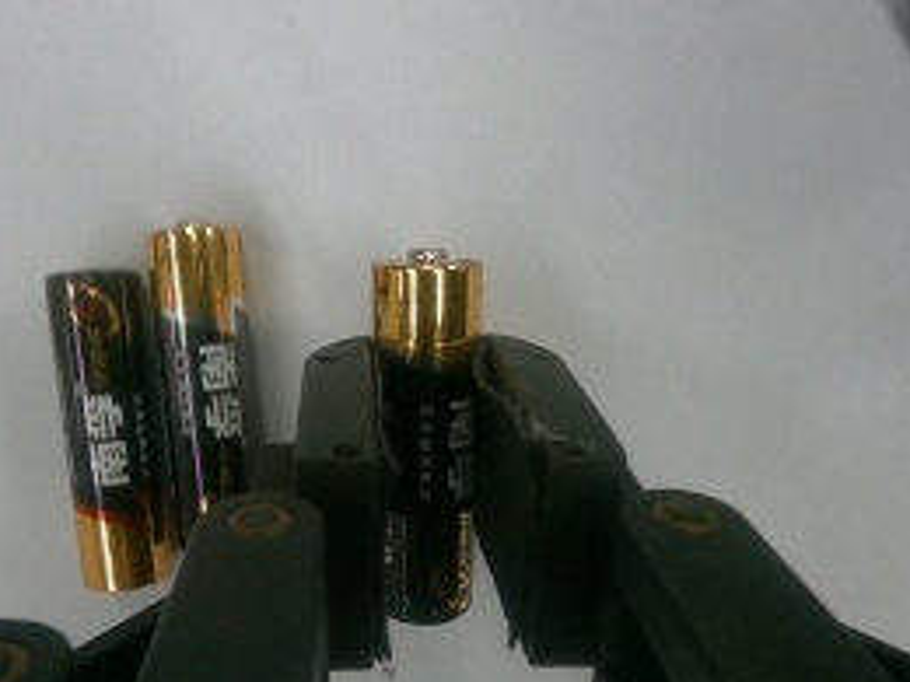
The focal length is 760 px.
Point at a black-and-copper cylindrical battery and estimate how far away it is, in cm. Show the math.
Location: (99, 309)
Endpoints: (95, 273), (134, 585)
Apparent span = sqrt((134 - 95)^2 + (585 - 273)^2) = 314 px
Real span: about 4.8 cm
Distance = focal length * real span / apparent span = 760 * 4.8 / 314 = 11.6 cm
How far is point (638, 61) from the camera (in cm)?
11.4
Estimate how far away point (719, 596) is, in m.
0.064
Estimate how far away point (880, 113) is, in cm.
11.3
